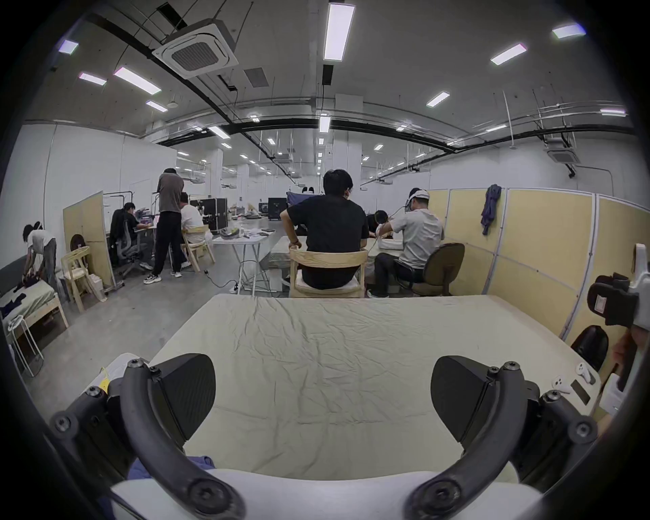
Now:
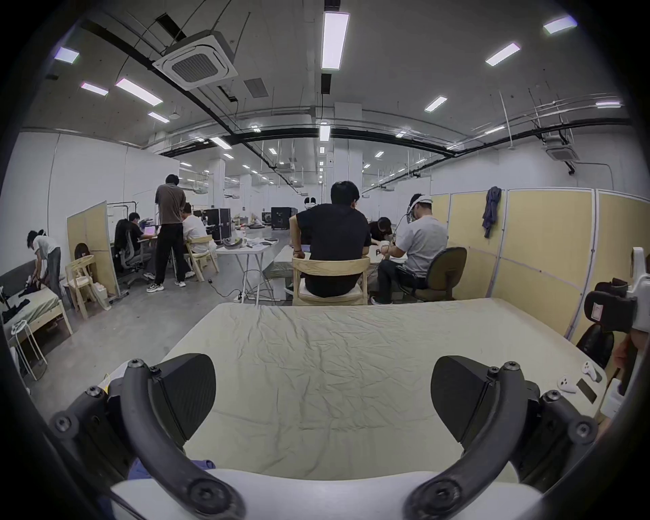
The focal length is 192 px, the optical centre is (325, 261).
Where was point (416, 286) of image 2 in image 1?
[413, 280]
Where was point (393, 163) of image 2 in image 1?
[393, 156]
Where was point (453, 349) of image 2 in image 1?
[452, 347]
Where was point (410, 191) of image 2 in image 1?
[408, 185]
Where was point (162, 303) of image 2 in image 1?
[158, 294]
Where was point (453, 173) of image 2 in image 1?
[453, 169]
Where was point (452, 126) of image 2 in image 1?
[453, 122]
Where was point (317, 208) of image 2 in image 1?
[313, 199]
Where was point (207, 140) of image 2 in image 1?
[205, 129]
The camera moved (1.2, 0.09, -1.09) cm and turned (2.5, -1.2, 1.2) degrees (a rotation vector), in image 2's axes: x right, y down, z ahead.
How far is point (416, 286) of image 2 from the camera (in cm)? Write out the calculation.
Same point in image 1: (413, 280)
Lens distortion: too large to triangulate
Depth ≈ 149.0 cm
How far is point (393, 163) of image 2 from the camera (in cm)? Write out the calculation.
Same point in image 1: (393, 156)
Lens distortion: too large to triangulate
Depth ≈ 768.1 cm
